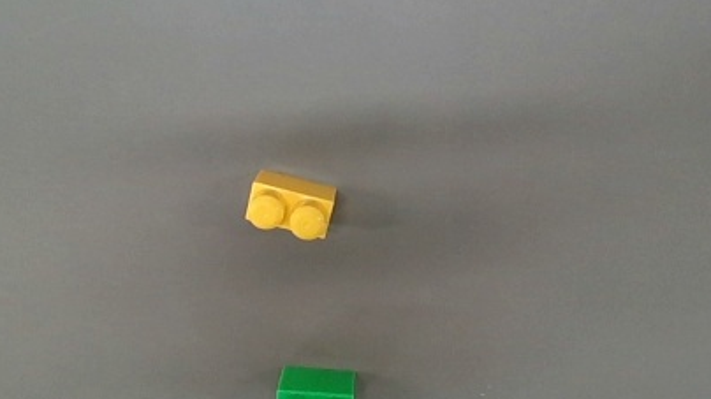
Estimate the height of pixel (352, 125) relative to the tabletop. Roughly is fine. 0 millimeters
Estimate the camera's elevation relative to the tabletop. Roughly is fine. 518 millimeters
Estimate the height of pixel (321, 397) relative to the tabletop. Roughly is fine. 33 millimeters
